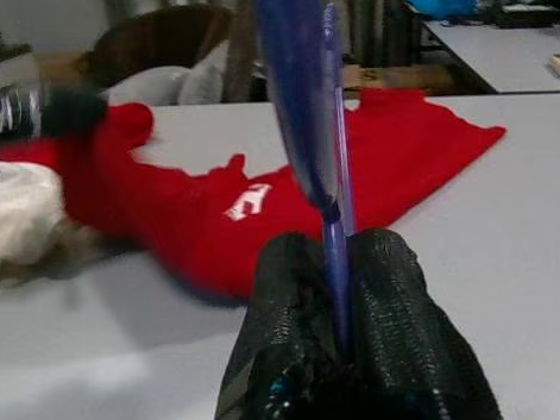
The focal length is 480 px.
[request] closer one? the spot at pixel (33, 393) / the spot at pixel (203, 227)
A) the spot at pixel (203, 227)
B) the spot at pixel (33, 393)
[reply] B
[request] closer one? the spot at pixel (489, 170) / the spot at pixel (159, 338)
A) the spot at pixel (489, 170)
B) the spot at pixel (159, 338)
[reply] B
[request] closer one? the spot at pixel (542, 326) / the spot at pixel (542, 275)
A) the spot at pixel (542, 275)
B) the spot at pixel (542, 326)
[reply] B
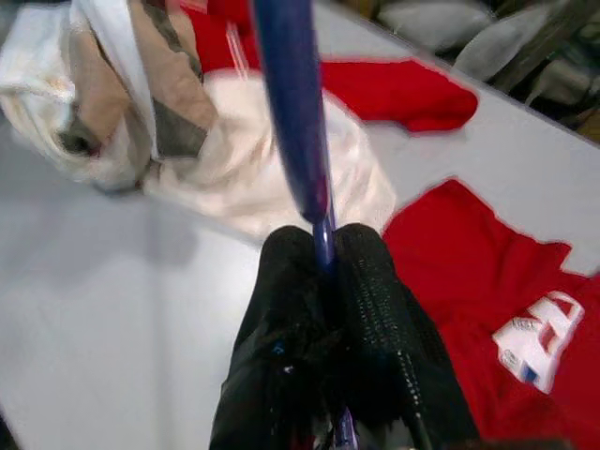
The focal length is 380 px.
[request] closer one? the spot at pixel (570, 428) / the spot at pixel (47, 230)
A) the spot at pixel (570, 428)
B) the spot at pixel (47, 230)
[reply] A
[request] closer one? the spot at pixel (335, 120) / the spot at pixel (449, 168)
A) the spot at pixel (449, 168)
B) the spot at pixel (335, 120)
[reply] B
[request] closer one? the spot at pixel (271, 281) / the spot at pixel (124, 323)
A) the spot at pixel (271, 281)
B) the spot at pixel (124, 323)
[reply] A
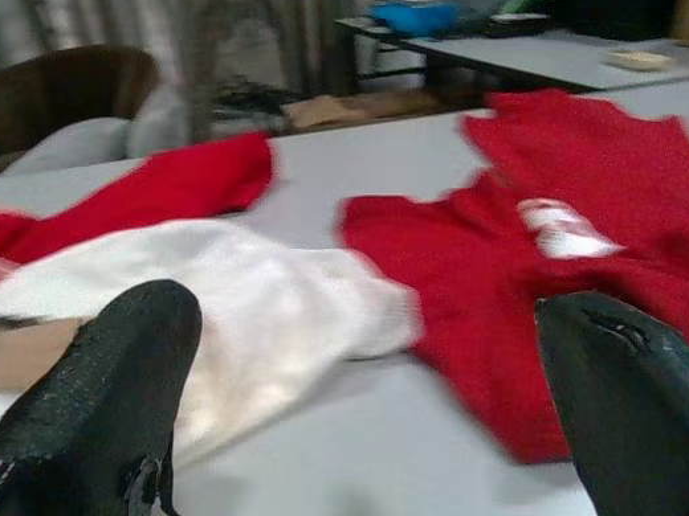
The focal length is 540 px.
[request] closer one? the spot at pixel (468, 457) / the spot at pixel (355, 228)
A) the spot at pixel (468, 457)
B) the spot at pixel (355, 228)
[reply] A
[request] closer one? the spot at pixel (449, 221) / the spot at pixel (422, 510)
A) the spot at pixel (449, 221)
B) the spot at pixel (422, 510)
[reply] B
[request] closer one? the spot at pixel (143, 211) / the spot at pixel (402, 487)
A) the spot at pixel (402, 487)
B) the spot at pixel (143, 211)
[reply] A
